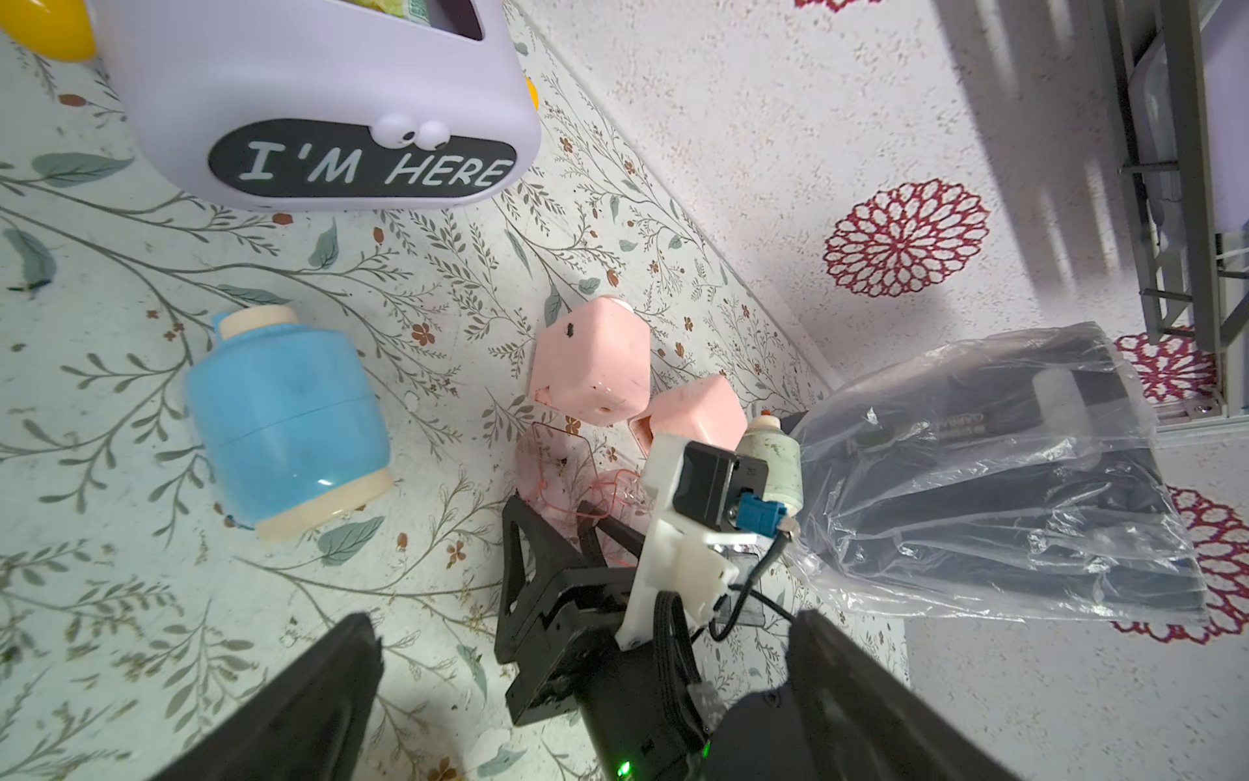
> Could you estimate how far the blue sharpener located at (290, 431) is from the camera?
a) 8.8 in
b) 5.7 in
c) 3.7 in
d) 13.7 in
b) 5.7 in
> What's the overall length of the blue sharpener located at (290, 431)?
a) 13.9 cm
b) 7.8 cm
b) 7.8 cm
